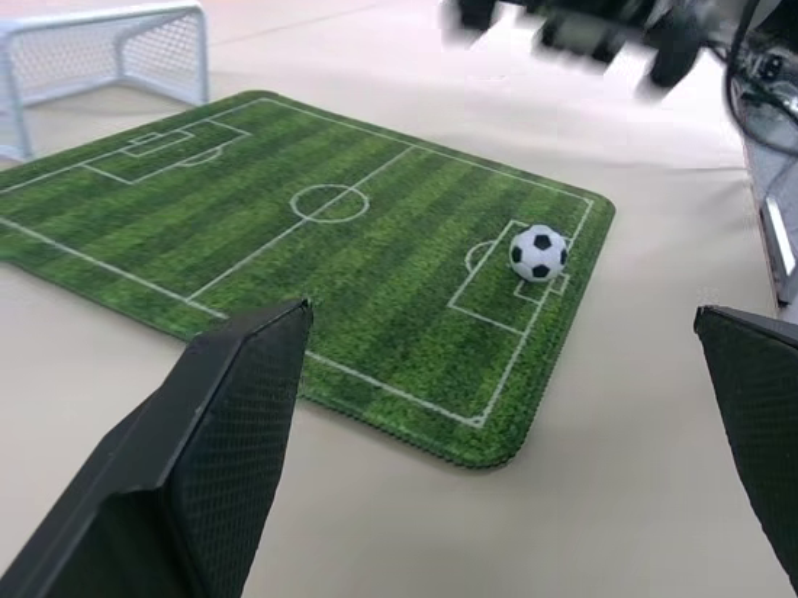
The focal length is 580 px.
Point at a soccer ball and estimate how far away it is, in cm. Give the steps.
Position in the image: (537, 248)
Opposite edges: (509, 254), (566, 254)
Size in the image = 566 - 509 = 57 px
Actual size ~ 2.2 cm
Distance = focal length * actual size / size in the image = 580 * 2.2 / 57 = 22.4 cm
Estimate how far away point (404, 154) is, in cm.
31.2
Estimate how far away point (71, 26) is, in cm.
23.9
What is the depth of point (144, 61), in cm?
38.3
